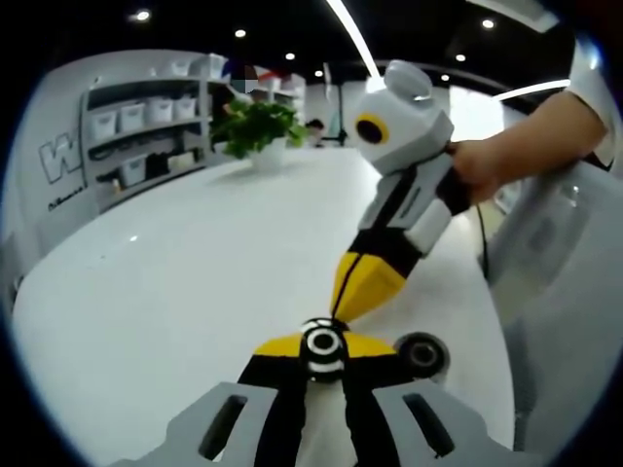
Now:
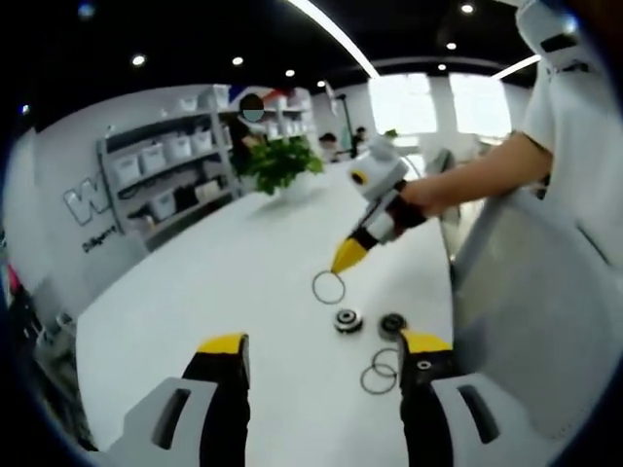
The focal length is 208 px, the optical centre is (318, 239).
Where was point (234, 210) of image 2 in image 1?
[201, 176]
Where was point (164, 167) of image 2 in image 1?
[140, 129]
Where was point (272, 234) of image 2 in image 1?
[228, 198]
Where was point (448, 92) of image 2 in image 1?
[446, 104]
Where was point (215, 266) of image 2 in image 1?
[150, 228]
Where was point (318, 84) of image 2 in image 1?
[316, 73]
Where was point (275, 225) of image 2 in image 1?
[237, 189]
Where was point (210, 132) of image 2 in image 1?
[196, 101]
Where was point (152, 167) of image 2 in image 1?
[128, 128]
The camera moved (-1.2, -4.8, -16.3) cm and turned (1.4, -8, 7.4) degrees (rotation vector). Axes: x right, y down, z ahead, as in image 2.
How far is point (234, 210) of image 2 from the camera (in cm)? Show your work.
In image 1: (201, 176)
Lens distortion: too large to triangulate
Depth by eye ≈ 108.3 cm
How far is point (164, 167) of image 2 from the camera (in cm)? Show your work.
In image 1: (140, 129)
Lens distortion: too large to triangulate
Depth by eye ≈ 154.8 cm
